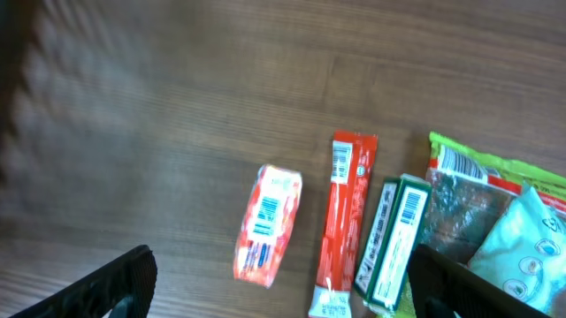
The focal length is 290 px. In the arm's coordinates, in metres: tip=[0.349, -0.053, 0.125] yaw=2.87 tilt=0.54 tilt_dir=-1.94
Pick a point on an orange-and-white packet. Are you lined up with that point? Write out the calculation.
Orange-and-white packet: at (263, 237)
Spot straight below the gripper: (274, 224)
Error right in the image ≈ -0.006 m
Error up in the image ≈ -0.008 m
Image right, in the arm's axes = (cos(yaw), sin(yaw)) = (cos(2.87), sin(2.87)) = (-0.963, 0.268)
Image up, in the arm's axes = (-sin(yaw), cos(yaw)) = (-0.268, -0.963)
Move = error right × image right + error up × image up = -0.006 × (-0.963, 0.268) + (-0.008) × (-0.268, -0.963) = (0.008, 0.006) m
New position = tip + move = (0.349, -0.053) + (0.008, 0.006) = (0.357, -0.047) m
Distance to move = √(0.008² + 0.006²) = 0.010 m
Lined up (within 0.02 m)? 0.010 < 0.02, so yes
